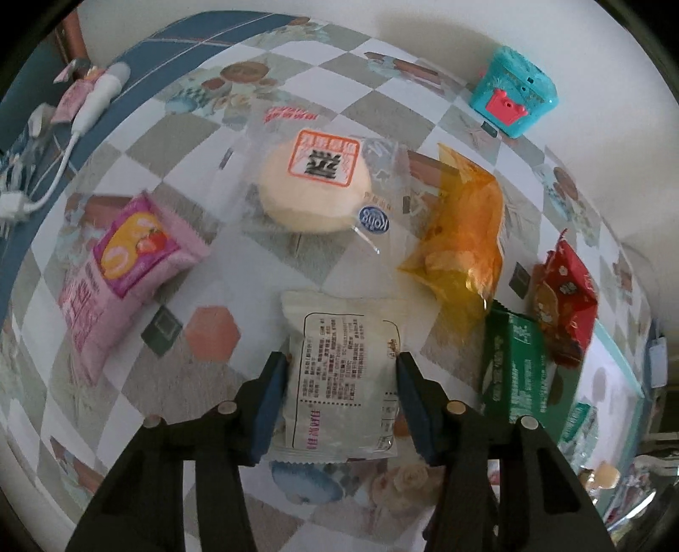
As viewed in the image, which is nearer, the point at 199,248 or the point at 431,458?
the point at 431,458

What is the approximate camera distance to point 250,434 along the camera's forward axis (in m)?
0.067

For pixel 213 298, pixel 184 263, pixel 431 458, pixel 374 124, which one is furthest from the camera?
pixel 374 124

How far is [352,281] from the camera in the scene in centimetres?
14.3

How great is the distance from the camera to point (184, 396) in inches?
4.49

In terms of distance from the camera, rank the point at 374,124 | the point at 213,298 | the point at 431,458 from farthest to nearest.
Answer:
the point at 374,124, the point at 213,298, the point at 431,458

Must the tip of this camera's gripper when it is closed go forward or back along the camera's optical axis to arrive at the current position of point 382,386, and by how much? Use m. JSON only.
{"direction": "back", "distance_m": 0.021}

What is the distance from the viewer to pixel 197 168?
143 millimetres

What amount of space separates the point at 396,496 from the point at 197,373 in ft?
0.446

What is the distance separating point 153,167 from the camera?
13.8 cm

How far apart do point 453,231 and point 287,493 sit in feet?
0.544

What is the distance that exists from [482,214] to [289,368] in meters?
0.118

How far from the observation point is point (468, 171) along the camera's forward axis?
12.6 centimetres

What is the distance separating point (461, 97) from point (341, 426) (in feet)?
1.089

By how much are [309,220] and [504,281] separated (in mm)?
144

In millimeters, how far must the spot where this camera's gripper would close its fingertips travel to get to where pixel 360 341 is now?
21

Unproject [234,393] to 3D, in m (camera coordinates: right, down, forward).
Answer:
(-0.053, 0.053, 0.120)

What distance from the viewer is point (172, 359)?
0.384 ft

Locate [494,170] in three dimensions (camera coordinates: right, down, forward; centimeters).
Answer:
(14.3, -11.1, 18.8)

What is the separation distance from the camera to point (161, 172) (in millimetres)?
138

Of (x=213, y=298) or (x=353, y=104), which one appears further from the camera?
(x=353, y=104)

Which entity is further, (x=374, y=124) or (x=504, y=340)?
(x=374, y=124)

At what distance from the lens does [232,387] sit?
0.120m

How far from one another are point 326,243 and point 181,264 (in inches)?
3.11

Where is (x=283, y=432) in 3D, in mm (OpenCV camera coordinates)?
(-24, 62, 102)

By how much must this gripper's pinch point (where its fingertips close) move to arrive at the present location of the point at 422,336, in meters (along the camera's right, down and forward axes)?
(0.048, -0.009, 0.012)

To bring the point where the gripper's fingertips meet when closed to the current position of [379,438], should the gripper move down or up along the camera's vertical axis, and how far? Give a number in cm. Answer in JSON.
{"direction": "down", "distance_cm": 3.2}
